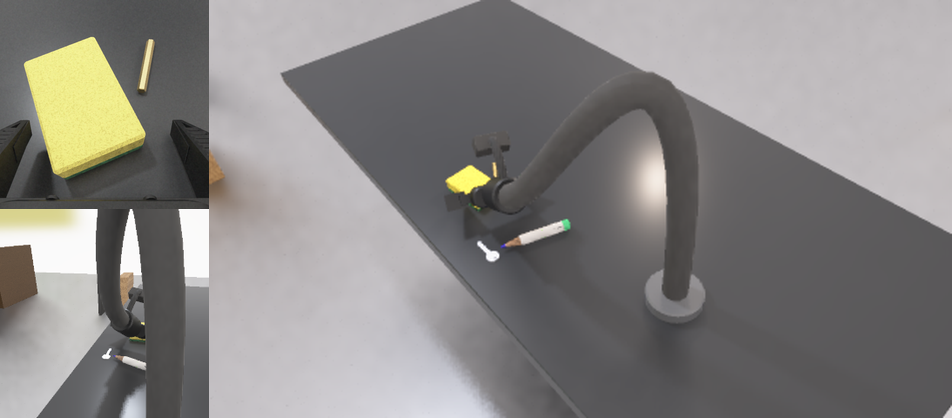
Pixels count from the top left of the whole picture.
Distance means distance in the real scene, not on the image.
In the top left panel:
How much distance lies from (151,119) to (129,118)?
0.105 feet

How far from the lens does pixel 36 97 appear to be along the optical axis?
0.465 feet

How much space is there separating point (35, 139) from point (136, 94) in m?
0.085

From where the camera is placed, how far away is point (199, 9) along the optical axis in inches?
7.84

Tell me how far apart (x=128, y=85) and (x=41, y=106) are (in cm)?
7.0

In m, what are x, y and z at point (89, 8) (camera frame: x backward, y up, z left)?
(-0.216, 0.100, 0.015)

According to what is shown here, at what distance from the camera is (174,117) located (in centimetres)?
15.3

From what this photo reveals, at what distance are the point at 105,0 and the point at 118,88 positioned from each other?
0.126 meters

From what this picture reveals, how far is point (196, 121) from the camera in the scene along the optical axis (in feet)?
0.492

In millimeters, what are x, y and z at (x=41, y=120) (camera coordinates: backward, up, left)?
(-133, -11, 40)

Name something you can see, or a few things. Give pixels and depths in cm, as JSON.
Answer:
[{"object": "sponge", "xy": [82, 109], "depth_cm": 13.5}]

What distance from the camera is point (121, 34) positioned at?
0.639 feet

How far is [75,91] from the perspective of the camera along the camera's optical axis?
0.141 meters

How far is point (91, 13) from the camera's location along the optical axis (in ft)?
0.694

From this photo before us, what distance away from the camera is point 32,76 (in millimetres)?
150
